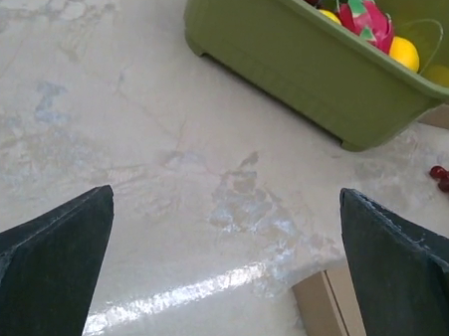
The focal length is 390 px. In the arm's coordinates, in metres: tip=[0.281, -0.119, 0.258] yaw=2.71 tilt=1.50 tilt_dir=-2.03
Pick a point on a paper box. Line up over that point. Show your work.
Paper box: at (327, 299)
Where the gripper would land: (133, 323)
Gap right in the image ≈ 0.164 m
Gap up in the image ≈ 0.022 m
Image right, in the arm's axes = (cos(yaw), sin(yaw)) = (cos(2.71), sin(2.71)) = (-0.908, 0.418)
Image up, in the arm's axes = (-sin(yaw), cos(yaw)) = (-0.418, -0.908)
Move = gap right × image right + gap up × image up = 0.164 × (-0.908, 0.418) + 0.022 × (-0.418, -0.908) = (-0.158, 0.049) m
New position = tip + move = (0.281, -0.119) + (-0.158, 0.049) = (0.123, -0.070) m
Length of the move = √((-0.158)² + 0.049²) = 0.165 m
Already lined up (within 0.02 m)? 0.165 ≥ 0.02, so no
